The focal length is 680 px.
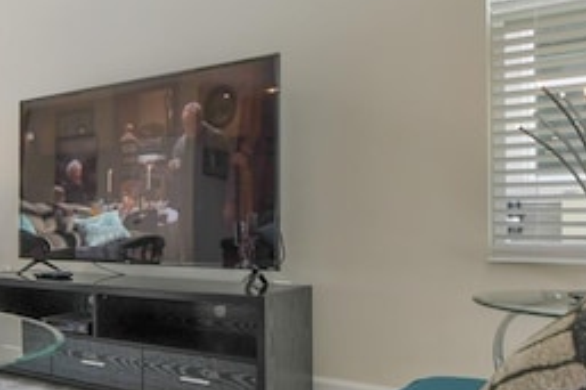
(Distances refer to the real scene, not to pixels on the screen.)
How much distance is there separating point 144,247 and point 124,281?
0.65 ft

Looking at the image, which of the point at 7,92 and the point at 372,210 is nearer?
the point at 372,210

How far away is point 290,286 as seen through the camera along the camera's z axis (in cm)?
269

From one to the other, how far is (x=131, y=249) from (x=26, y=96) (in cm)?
124

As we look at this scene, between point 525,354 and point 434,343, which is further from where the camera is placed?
point 434,343

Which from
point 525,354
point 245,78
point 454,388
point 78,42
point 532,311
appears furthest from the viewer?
point 78,42

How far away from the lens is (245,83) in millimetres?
2569

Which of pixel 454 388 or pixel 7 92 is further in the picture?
pixel 7 92

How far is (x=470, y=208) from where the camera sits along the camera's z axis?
258cm

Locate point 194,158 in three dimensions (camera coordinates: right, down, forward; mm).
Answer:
(-392, -143, 2654)

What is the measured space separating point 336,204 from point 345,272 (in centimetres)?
27

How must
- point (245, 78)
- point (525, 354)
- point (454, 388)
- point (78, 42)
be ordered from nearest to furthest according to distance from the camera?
point (525, 354) < point (454, 388) < point (245, 78) < point (78, 42)

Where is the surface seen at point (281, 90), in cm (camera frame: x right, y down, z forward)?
(-6, -42, 277)

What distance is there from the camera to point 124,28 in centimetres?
318

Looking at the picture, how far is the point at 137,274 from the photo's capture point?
311cm

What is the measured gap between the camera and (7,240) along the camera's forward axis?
11.6ft

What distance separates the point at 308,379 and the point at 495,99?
3.97 ft

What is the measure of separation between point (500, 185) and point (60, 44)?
2157mm

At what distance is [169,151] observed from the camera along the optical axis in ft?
8.89

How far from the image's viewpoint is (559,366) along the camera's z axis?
434 millimetres

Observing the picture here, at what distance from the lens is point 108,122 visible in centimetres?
286

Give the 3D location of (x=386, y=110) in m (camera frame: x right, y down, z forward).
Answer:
(0.32, -0.32, 2.69)

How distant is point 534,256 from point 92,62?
2.08 meters
